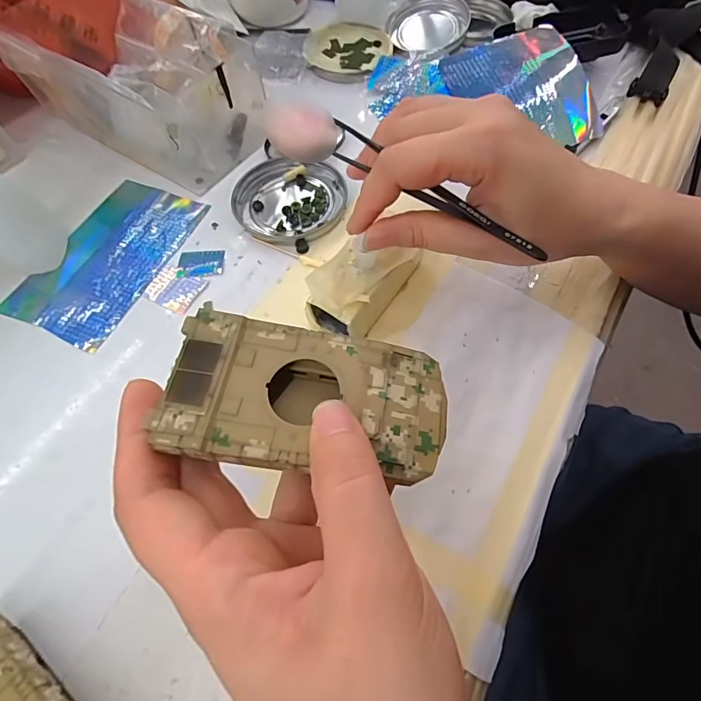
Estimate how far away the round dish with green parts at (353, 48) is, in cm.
40.8
